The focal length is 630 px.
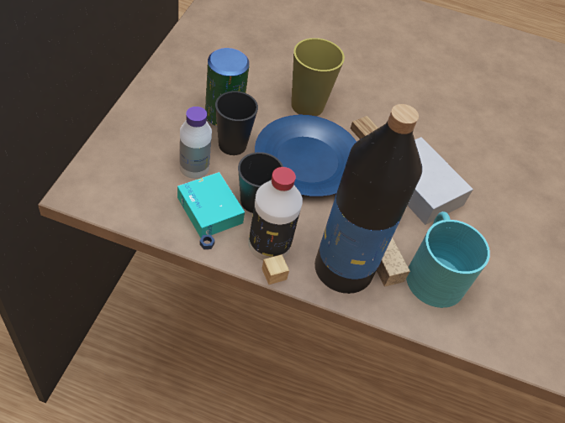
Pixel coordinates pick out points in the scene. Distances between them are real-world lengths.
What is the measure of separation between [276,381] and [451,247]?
98.4 centimetres

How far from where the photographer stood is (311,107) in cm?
109.6

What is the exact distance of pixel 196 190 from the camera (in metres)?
0.945

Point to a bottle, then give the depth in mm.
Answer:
[275,216], 836 mm

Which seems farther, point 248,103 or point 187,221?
point 248,103

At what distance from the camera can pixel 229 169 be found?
101.9 cm

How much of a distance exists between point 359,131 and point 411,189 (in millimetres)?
372

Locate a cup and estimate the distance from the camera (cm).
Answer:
(314, 80), 104.0 cm

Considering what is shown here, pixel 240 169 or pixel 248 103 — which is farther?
pixel 248 103

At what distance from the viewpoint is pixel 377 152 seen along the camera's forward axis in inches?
28.09

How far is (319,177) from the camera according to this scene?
1.029 metres

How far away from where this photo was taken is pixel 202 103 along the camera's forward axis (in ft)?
3.619

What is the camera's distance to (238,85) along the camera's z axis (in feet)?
3.288

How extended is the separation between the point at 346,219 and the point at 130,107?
48.0 centimetres

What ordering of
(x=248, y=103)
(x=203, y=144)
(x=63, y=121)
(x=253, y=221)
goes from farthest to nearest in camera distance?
(x=63, y=121) → (x=248, y=103) → (x=203, y=144) → (x=253, y=221)

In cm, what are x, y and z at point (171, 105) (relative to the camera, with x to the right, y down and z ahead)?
(-19.1, -18.4, 109.1)

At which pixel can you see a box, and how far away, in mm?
[210, 205], 933 mm

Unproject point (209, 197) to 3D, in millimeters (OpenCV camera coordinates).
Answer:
(-108, -21, 941)

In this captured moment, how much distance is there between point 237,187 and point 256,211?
0.488 ft

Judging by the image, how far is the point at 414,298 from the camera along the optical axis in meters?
0.918
